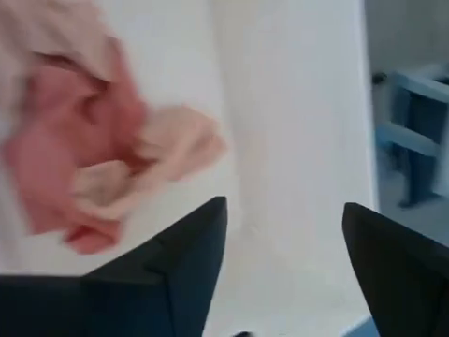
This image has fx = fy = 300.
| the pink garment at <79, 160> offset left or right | left: 0.186 meters |
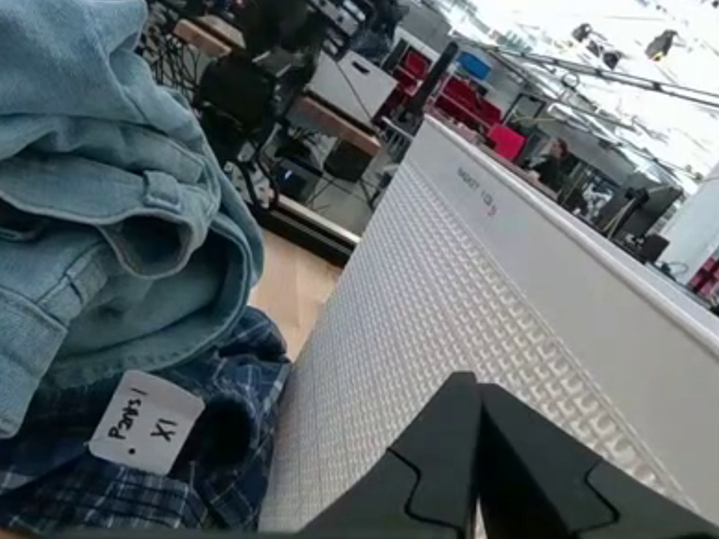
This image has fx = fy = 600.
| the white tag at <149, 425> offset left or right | left: 0.133 meters |
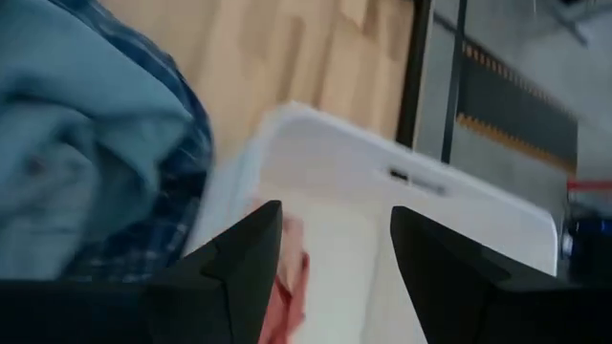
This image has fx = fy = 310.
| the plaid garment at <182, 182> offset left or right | left: 0.121 meters |
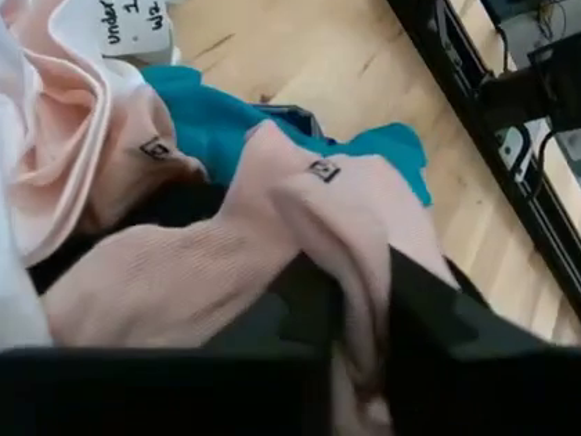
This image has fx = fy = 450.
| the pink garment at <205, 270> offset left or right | left: 0.032 meters |
